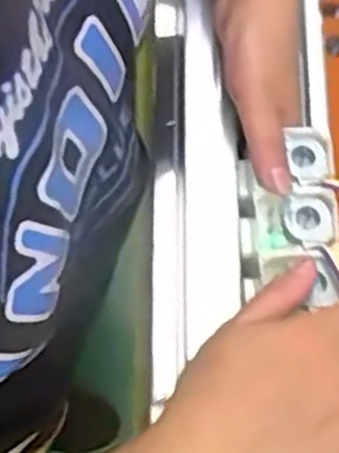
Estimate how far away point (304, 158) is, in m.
0.431
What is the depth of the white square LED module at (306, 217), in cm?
42.8
